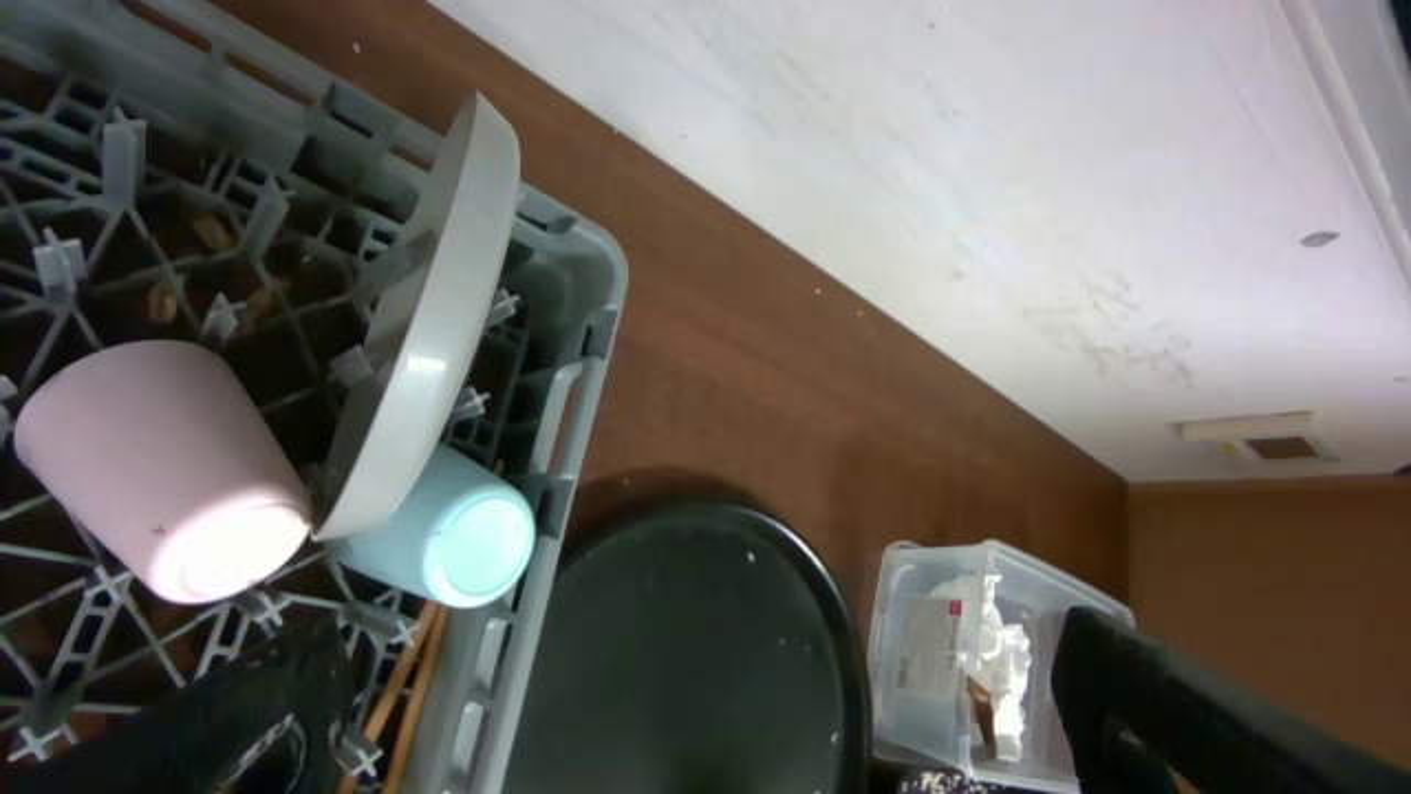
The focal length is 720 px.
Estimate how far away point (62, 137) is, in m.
0.312
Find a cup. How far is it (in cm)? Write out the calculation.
Position in the image: (144, 440)
Endpoints: (78, 363), (270, 573)
Size in the image = sqrt((270 - 78)^2 + (573 - 363)^2) = 285 px
Physical size: about 10.3 cm
Depth = focal length * physical size / size in the image = 720 * 10.3 / 285 = 26.0 cm
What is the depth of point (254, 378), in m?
0.351
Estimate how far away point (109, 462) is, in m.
0.249
